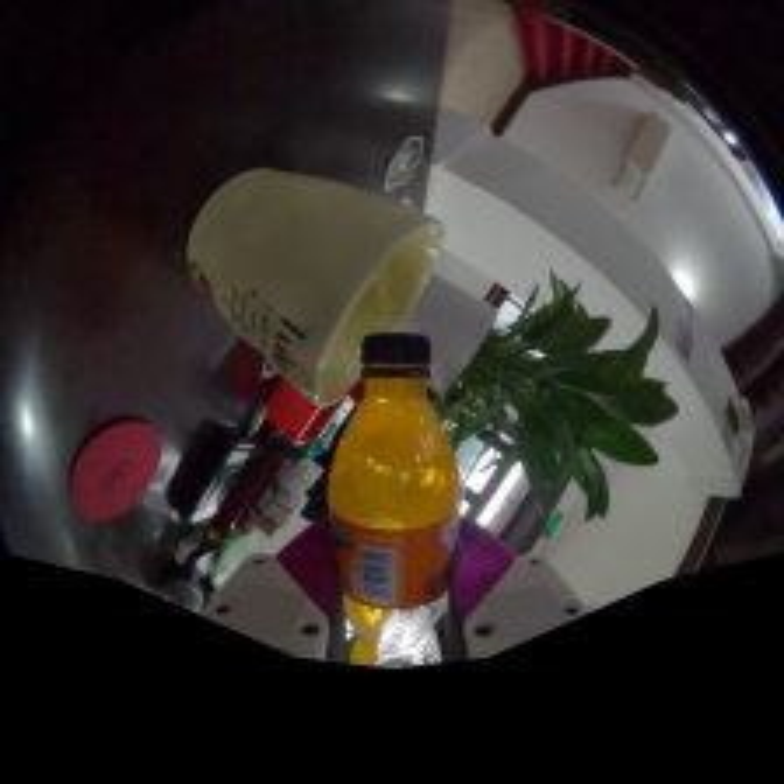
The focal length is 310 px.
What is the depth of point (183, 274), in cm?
11.4
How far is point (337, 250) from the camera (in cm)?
8.3
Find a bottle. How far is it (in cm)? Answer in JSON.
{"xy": [397, 488], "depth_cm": 10.1}
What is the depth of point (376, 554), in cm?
10.1
